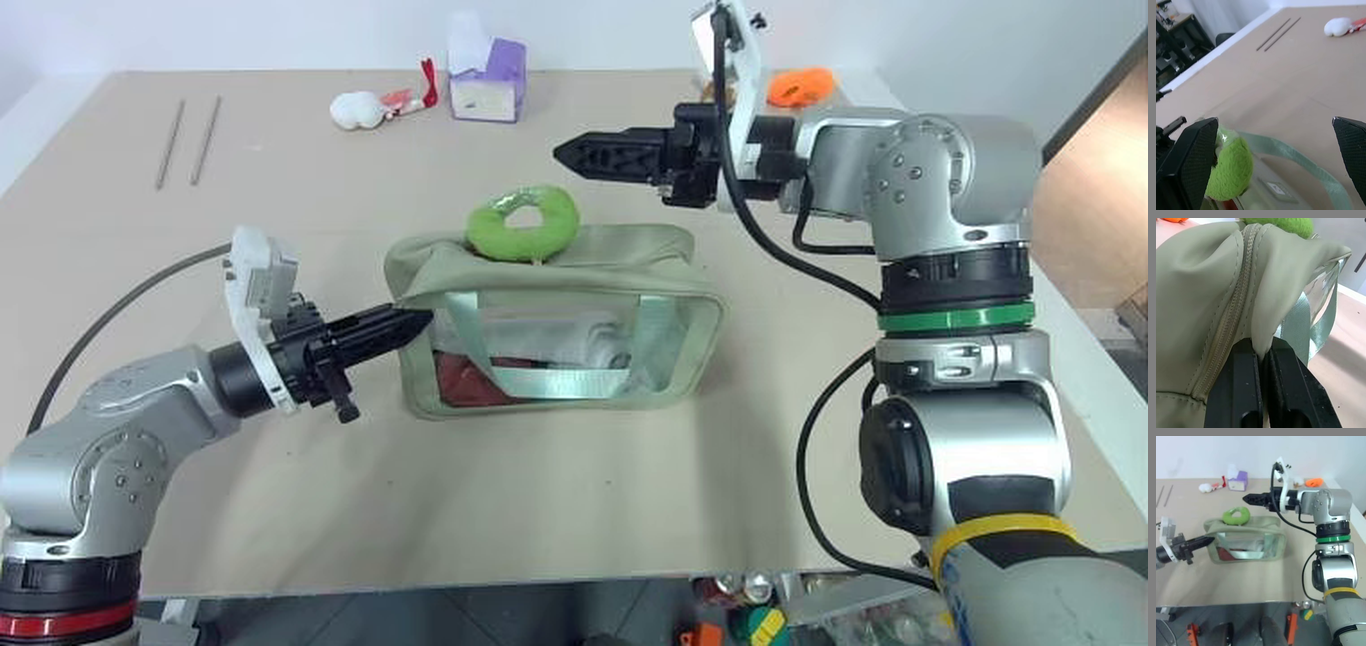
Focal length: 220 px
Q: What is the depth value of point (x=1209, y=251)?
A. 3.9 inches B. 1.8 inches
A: A
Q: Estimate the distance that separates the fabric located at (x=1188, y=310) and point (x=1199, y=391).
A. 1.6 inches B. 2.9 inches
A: A
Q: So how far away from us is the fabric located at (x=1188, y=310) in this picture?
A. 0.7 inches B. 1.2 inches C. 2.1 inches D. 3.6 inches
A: D
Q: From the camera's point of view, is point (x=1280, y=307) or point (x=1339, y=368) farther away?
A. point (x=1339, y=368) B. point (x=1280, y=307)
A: A
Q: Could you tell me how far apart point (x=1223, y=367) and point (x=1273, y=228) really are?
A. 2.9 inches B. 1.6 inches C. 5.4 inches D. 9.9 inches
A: A
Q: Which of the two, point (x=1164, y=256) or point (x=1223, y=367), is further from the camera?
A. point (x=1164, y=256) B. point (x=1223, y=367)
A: A
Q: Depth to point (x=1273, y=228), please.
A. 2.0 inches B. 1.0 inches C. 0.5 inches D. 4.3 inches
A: D
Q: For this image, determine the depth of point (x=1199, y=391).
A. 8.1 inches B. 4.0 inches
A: B
